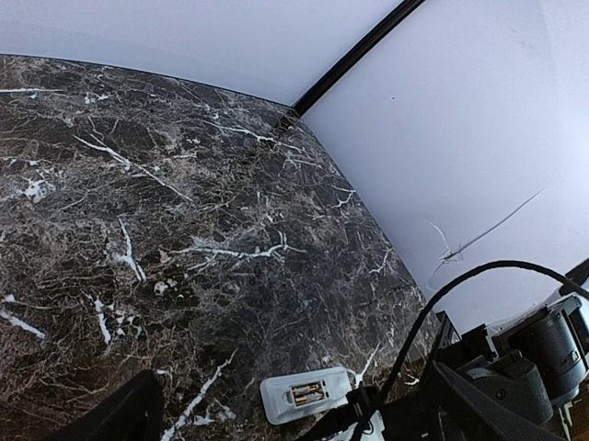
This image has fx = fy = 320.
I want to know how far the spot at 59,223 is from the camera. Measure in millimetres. 240 millimetres
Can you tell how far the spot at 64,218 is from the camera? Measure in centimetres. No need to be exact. 25 centimetres
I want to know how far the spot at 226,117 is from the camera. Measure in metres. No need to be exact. 0.57 metres
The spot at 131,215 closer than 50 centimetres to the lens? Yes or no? yes
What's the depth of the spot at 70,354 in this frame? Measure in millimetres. 189 millimetres
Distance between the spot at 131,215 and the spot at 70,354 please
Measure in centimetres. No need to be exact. 16 centimetres
